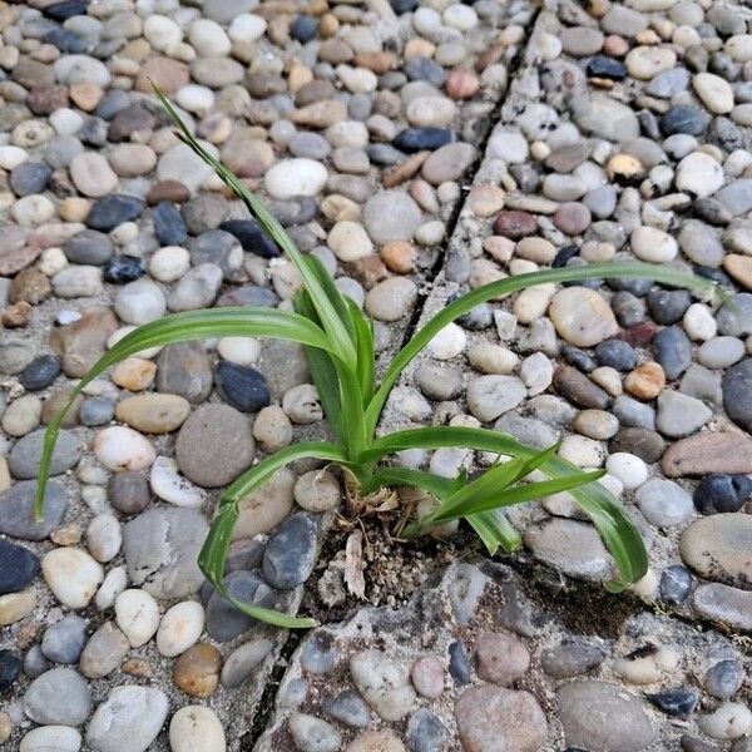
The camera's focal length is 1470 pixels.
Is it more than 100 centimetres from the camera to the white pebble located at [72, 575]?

No.

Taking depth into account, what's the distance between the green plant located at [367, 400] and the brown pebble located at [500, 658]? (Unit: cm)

11.3 centimetres.

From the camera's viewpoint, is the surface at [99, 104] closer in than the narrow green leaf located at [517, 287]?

No.

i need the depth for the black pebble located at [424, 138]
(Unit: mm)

737 millimetres.

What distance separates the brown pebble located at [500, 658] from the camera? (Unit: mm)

560 millimetres.

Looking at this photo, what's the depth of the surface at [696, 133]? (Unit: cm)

73.9 centimetres.

